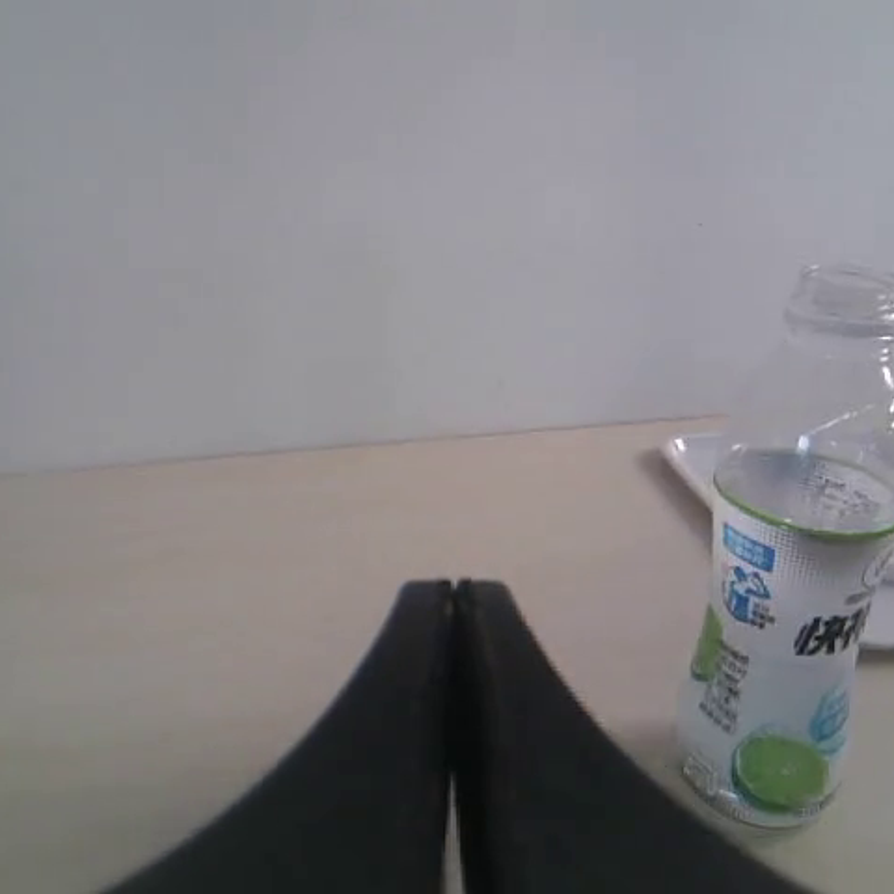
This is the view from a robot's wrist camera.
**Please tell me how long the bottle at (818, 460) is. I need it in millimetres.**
223 mm

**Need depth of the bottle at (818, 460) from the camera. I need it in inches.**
13.0 in

